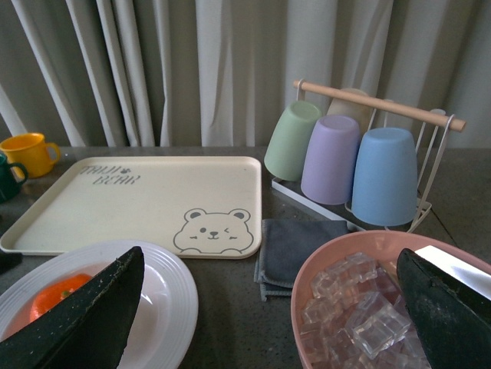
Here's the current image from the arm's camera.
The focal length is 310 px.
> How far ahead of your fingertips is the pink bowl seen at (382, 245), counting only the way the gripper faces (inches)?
6.3 in
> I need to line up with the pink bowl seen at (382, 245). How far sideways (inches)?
5.1 in to the right
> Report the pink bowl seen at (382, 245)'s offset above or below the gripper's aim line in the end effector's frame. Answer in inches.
5.2 in down
